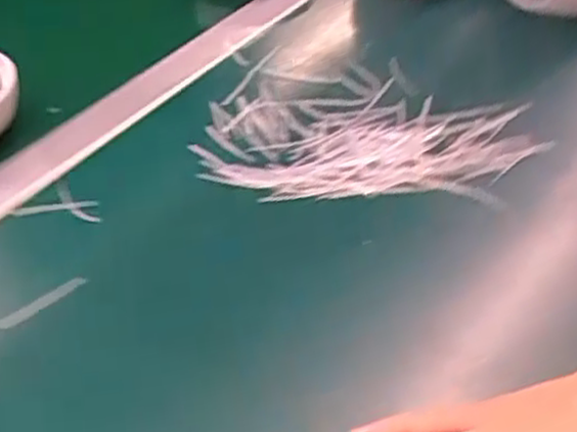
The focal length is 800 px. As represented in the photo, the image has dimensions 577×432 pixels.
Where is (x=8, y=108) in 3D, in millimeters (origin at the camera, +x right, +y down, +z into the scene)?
(-188, -73, 529)

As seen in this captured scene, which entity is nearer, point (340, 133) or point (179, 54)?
point (340, 133)

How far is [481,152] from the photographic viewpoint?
0.53m

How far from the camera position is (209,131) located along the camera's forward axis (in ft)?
1.78

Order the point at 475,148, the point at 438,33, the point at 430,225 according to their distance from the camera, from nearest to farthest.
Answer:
the point at 475,148 → the point at 430,225 → the point at 438,33

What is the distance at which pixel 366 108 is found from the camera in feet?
1.86

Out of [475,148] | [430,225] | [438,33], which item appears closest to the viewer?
[475,148]

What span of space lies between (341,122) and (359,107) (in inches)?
0.96

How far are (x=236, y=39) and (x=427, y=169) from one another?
0.24 meters

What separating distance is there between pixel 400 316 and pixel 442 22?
24.7cm

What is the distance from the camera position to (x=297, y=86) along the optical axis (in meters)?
0.59

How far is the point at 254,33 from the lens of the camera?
681mm

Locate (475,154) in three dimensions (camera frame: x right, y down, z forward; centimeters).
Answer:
(11.7, -3.9, 52.2)

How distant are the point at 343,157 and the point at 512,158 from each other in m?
0.11

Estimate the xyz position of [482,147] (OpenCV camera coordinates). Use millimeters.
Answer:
(123, -44, 529)

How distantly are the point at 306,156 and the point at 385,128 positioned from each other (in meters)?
0.06

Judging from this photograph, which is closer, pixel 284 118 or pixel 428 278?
pixel 284 118

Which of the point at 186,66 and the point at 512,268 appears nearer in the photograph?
the point at 186,66

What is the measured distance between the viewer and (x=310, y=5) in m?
0.71

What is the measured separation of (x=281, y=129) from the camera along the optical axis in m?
0.55

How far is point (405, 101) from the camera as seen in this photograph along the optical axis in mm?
572

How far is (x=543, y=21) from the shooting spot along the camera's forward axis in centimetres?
70.5

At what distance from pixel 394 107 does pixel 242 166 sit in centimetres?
12.4
